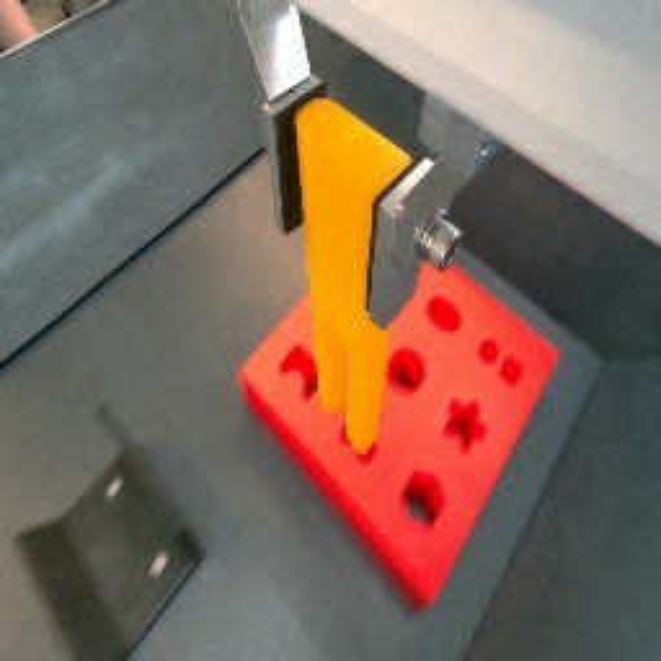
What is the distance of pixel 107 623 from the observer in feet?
1.11

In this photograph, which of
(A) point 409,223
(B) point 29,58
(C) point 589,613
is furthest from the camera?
(B) point 29,58

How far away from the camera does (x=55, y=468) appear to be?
40.5cm

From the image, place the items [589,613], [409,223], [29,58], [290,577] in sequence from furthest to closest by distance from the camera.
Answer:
1. [29,58]
2. [290,577]
3. [589,613]
4. [409,223]

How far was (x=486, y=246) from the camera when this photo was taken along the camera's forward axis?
0.50m

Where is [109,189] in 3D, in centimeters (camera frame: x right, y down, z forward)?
(-26.7, -13.2, 50.1)

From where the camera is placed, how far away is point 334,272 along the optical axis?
0.499ft

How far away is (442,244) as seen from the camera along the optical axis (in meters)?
0.11

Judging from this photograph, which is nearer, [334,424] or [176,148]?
[334,424]

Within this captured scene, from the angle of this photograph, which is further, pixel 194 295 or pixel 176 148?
pixel 176 148

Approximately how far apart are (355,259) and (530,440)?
14.31 inches

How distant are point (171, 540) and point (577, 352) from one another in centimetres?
46.2

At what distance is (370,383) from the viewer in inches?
7.20

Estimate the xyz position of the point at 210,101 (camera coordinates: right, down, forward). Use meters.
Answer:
(-0.159, -0.242, 0.565)

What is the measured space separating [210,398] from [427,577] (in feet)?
0.83

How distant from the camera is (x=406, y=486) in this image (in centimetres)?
36.1

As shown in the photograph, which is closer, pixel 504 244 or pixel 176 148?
pixel 504 244

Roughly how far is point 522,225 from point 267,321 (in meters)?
0.31

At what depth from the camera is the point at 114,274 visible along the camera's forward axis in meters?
0.51

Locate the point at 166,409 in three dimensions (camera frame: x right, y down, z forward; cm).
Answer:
(-16.9, 6.4, 43.3)

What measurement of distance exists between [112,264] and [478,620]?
499 millimetres

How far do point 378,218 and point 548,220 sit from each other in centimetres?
41.3

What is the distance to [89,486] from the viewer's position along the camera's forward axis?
0.40m
